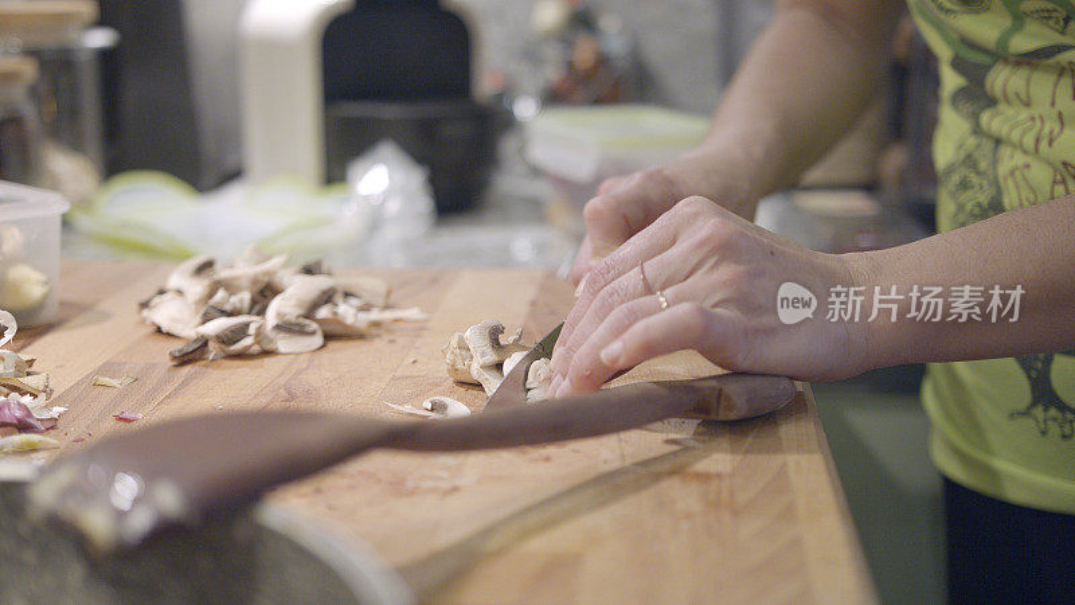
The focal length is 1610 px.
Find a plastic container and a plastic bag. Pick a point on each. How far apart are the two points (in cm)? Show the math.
Plastic container: pixel (604, 147), depth: about 142.5 cm
Plastic bag: pixel (391, 202), depth: about 147.4 cm
Offset across the image: about 19.8 cm
Depth offset = 147.4 - 142.5 = 4.9 cm
Distance = sqrt(offset across the image^2 + depth offset^2) = sqrt(19.8^2 + 4.9^2) = 20.4 cm
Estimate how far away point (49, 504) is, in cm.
72.5
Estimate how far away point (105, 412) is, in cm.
91.7
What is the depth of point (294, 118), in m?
1.533
